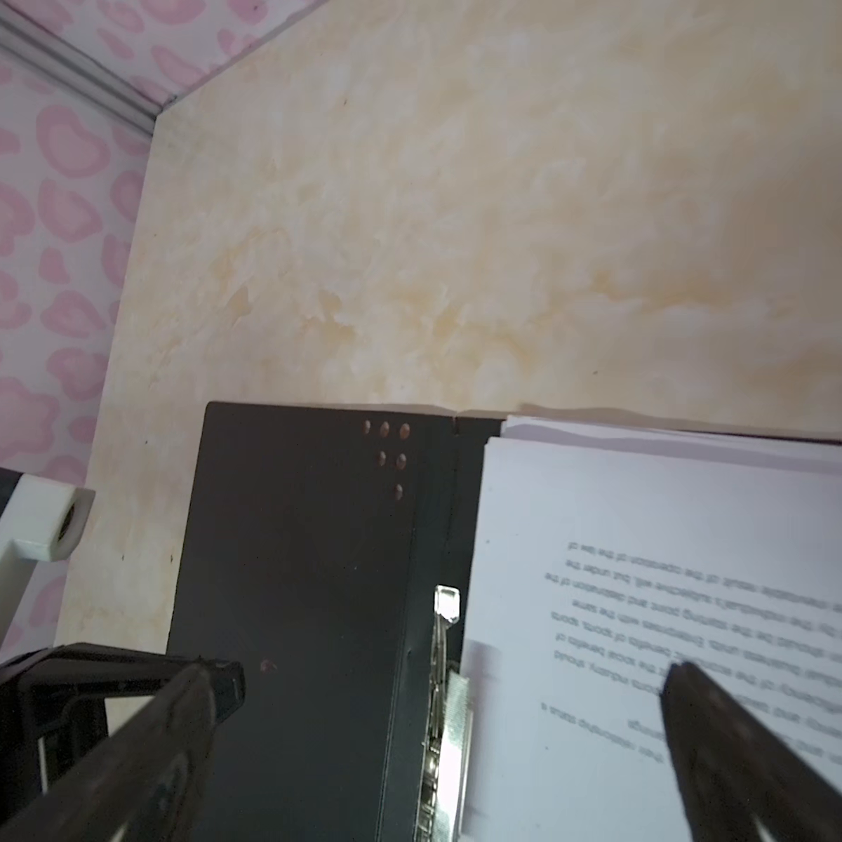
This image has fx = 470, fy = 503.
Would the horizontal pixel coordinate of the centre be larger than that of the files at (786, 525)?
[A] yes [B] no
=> [B]
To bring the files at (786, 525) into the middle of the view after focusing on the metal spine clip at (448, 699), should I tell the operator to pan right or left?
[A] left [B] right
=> [B]
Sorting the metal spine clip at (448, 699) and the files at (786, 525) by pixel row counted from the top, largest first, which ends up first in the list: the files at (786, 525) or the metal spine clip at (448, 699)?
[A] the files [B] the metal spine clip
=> [B]
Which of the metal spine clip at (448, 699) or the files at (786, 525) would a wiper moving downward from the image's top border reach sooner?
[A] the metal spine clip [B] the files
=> [B]
